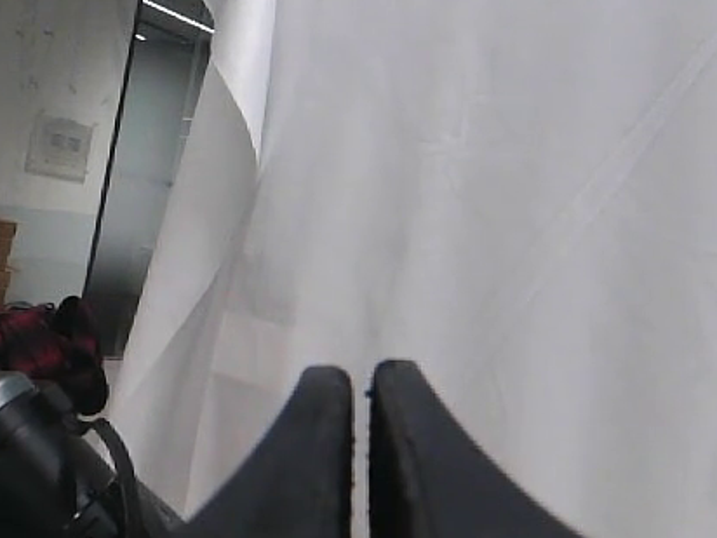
Could you figure out which of point (131, 42) and point (636, 411) is farther away?
Point (131, 42)
Distance from camera: which is greater, point (157, 40) or point (462, 347)?
Point (157, 40)
depth from camera for the white curtain at (611, 190)
775 mm
